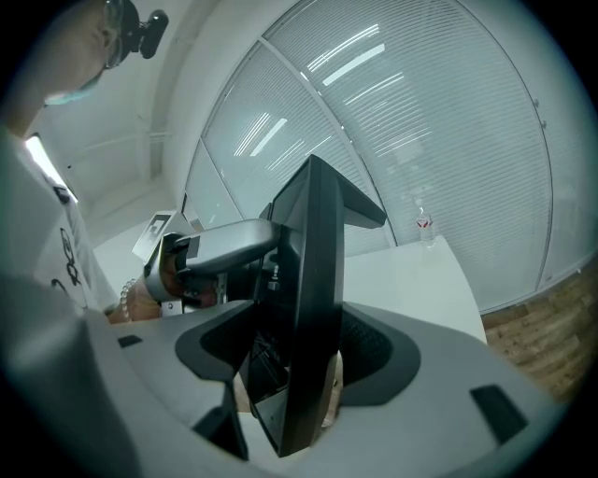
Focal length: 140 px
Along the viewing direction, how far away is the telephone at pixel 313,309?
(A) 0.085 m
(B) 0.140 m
(A)
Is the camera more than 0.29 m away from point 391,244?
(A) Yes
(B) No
(A)
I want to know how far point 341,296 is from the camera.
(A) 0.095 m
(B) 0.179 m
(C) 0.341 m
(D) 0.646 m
(A)
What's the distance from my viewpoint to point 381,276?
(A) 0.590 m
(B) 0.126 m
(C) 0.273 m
(A)
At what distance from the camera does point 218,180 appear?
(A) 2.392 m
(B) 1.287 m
(B)
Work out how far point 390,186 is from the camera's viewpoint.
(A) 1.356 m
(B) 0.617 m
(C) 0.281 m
(B)
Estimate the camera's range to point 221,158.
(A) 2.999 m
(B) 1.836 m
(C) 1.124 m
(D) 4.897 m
(C)
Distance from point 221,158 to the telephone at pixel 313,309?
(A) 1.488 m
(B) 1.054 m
(A)
